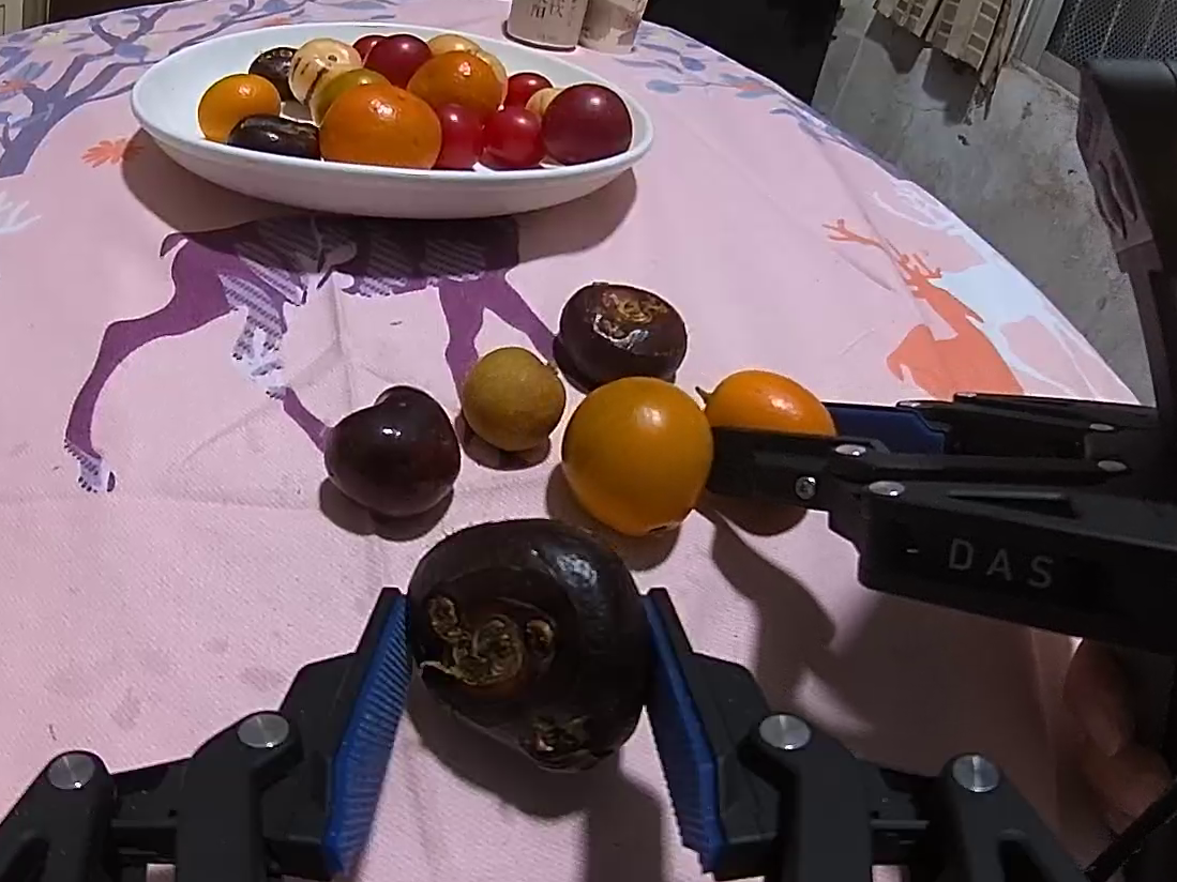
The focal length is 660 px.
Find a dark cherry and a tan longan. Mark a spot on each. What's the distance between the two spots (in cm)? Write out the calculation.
Dark cherry: at (393, 451), depth: about 14.5 cm
Tan longan: at (513, 397), depth: about 16.7 cm
Difference in the image plane: about 3.0 cm
Depth difference = 16.7 - 14.5 = 2.2 cm
Total distance = sqrt(difference in the image plane^2 + depth difference^2) = sqrt(3.0^2 + 2.2^2) = 3.7 cm
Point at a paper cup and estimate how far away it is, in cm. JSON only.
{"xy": [618, 9], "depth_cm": 49.8}
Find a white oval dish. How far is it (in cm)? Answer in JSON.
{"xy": [382, 185], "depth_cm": 20.2}
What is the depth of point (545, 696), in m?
0.10
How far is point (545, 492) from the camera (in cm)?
17.2
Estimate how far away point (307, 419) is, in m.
0.17
